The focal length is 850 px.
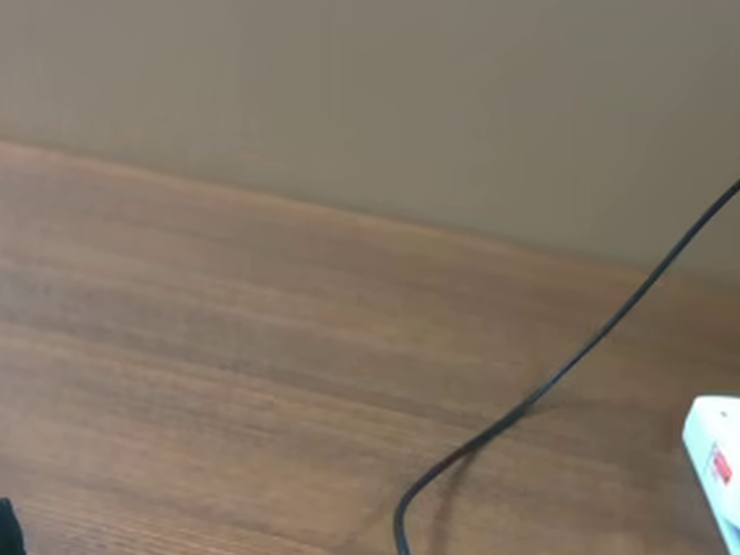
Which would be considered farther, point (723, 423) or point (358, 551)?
point (723, 423)

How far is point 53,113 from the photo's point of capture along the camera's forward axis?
66.3 cm

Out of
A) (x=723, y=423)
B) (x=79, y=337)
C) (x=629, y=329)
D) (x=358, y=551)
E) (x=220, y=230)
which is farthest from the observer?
(x=220, y=230)

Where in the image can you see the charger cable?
(626,308)

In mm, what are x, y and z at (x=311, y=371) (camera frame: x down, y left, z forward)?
(49, 30, 450)

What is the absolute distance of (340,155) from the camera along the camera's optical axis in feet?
2.064

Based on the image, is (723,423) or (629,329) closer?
(723,423)

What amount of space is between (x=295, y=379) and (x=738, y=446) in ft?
0.706

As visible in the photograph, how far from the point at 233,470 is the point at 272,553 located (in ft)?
0.168

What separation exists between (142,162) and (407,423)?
0.352 metres

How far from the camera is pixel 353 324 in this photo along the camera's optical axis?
49.5 centimetres

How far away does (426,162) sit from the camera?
2.029 feet

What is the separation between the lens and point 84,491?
357 millimetres

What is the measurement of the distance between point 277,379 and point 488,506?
129mm

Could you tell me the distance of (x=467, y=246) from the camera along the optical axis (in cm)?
60.8

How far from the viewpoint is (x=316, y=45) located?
1.959 feet

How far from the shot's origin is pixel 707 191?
0.584 meters

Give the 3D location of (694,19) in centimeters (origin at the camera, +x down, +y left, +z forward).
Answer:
(-17.0, -21.4, 53.6)
